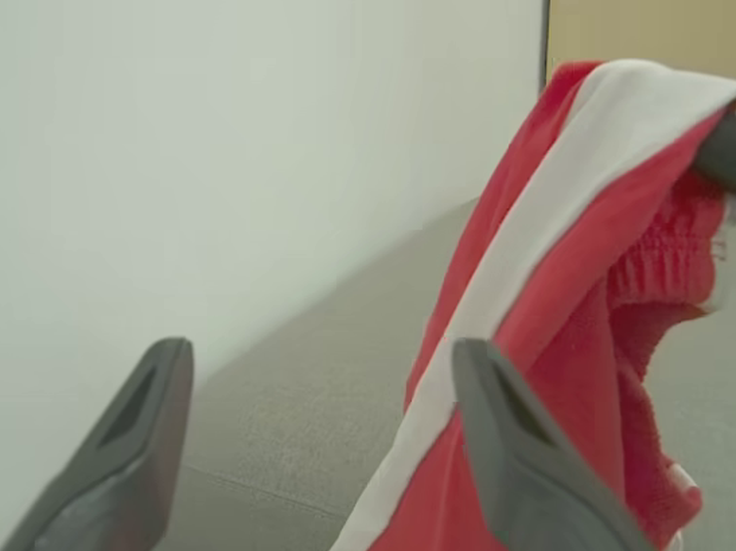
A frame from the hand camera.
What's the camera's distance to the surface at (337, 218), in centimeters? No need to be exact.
93 centimeters
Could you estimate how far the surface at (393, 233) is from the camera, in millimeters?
1092 millimeters
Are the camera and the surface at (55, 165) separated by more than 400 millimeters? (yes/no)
yes
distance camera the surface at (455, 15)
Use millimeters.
1186 millimeters
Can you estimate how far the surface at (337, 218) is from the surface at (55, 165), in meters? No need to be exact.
0.45 meters
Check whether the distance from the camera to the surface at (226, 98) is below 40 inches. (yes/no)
yes
